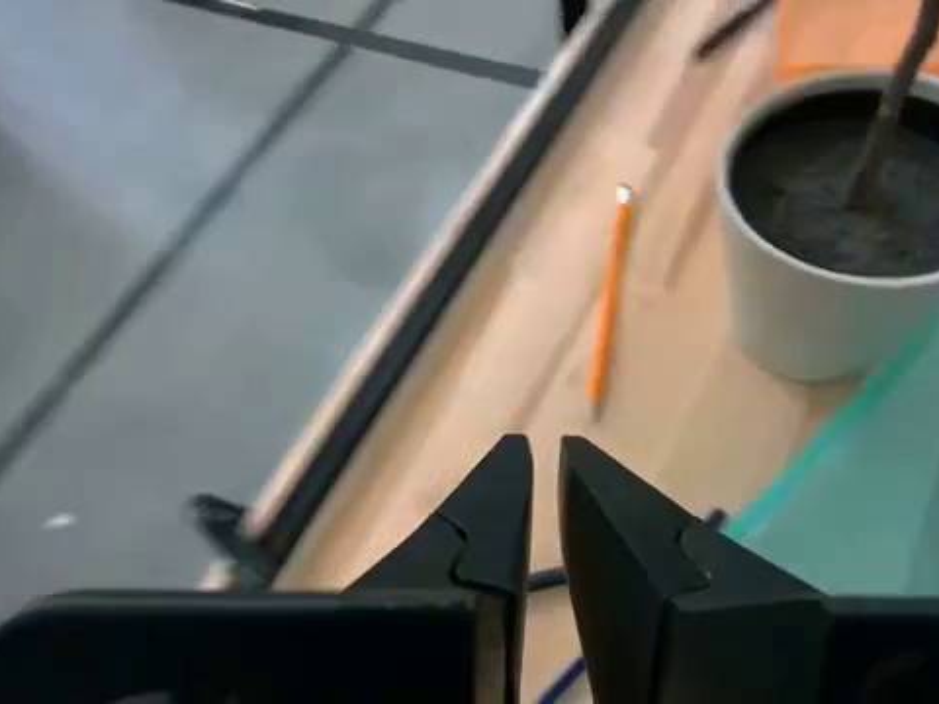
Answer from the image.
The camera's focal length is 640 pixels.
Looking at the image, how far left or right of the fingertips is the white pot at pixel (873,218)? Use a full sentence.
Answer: With respect to the gripper tips, the lateral displacement of the white pot at pixel (873,218) is 16.9 centimeters right.
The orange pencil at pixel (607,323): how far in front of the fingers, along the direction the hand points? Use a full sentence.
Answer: Along where the gripper points, the separation between its tips and the orange pencil at pixel (607,323) is 31.2 centimeters.
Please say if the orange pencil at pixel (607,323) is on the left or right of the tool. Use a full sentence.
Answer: Aligning the TCP with the orange pencil at pixel (607,323) requires a shift to the right.
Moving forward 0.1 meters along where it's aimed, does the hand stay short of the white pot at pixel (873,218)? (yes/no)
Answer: Yes
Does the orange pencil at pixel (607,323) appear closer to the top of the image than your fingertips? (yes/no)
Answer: Yes.
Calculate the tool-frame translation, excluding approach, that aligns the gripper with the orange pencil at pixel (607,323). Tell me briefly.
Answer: Shift 6.4 centimeters right and 6.9 centimeters down.
